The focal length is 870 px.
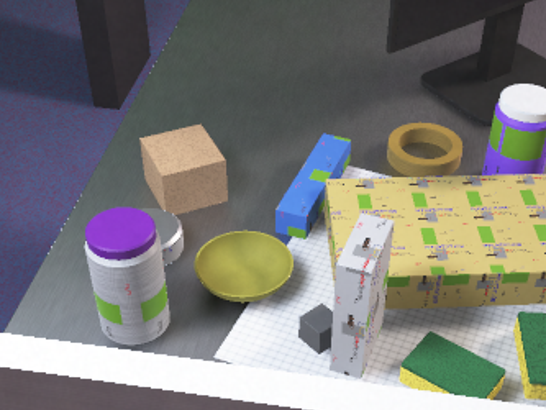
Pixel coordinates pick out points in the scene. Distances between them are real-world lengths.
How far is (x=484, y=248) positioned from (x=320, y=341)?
0.764 feet

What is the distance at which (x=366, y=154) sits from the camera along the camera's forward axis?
126.8 centimetres

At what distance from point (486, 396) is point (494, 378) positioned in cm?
2.7

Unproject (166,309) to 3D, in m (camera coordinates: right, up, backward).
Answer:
(-0.120, -0.117, -0.981)

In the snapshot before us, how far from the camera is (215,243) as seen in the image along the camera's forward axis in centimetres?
107.6

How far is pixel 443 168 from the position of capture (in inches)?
47.83

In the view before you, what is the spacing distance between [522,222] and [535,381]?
237mm

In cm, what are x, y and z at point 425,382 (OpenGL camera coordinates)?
(16.1, -18.7, -90.5)

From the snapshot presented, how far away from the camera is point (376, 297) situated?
0.904 meters

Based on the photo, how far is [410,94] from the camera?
4.580 ft

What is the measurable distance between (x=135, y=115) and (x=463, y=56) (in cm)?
55.6

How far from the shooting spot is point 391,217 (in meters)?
1.071

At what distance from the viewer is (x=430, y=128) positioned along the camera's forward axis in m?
1.277

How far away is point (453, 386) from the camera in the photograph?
889mm
